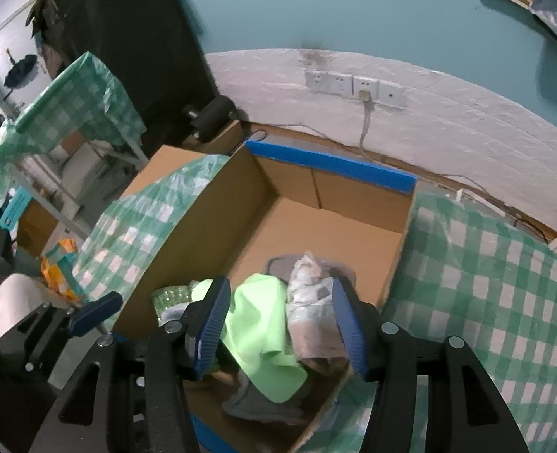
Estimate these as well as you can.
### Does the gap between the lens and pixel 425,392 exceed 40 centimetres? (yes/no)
no

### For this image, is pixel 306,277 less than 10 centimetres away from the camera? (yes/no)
no

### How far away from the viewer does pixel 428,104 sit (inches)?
About 21.3 inches.

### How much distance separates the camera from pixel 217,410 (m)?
Roughly 0.198 metres.

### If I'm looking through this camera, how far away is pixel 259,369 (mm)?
Roughly 198 millimetres.

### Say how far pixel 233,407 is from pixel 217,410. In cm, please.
Just about 3.9 centimetres.

